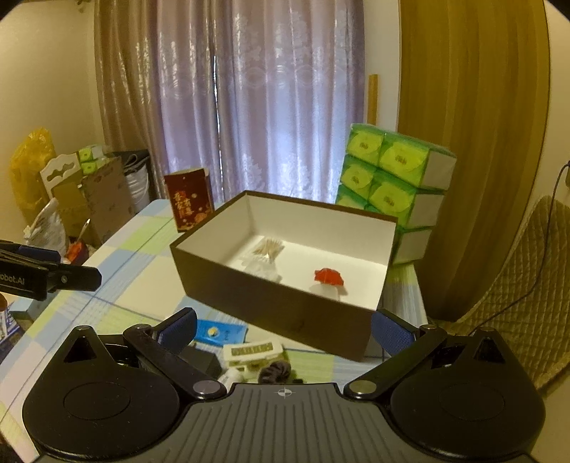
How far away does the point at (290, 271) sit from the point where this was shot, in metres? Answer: The depth is 0.542m.
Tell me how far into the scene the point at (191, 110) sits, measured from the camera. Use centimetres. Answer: That's 141.3cm.
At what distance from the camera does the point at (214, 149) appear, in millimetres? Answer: Somewhere near 1516mm.
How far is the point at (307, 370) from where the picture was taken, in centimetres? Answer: It's about 35.9cm away.
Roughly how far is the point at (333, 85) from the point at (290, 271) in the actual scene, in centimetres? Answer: Looks like 114.6cm.
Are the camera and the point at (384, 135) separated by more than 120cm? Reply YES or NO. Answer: NO
